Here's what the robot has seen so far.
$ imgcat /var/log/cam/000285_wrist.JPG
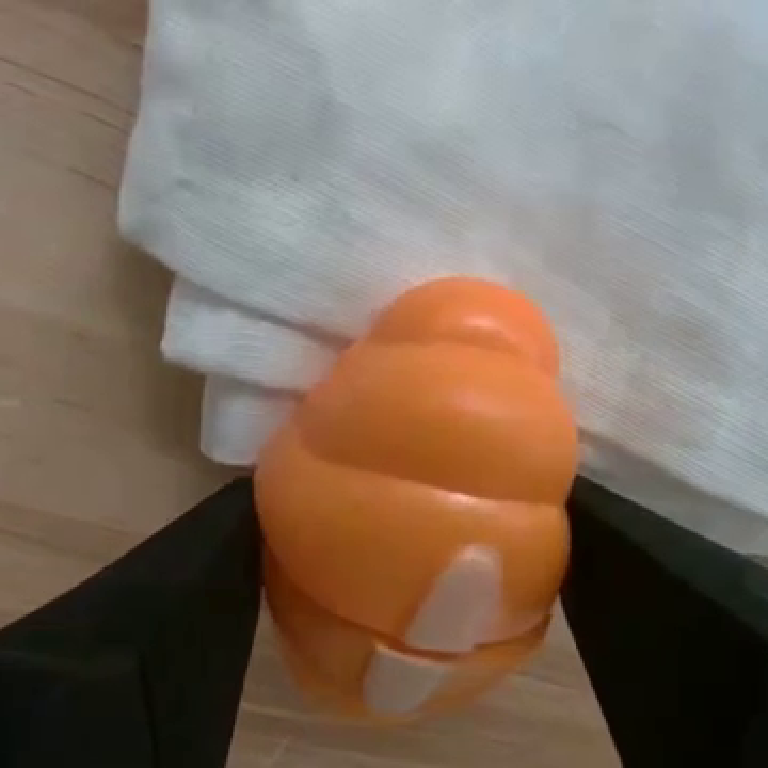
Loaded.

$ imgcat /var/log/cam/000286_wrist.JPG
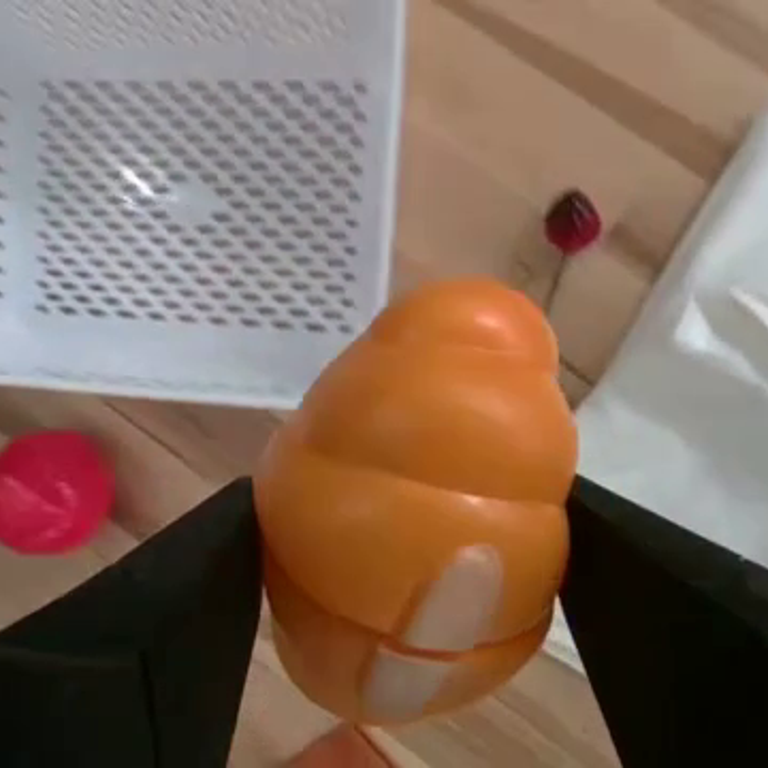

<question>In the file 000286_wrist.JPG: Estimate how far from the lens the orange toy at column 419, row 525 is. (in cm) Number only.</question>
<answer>8.1</answer>
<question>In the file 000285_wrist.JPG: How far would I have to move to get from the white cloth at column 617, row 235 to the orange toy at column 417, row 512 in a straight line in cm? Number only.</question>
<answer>4.9</answer>
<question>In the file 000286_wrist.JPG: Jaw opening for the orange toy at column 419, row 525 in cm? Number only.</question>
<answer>4.1</answer>
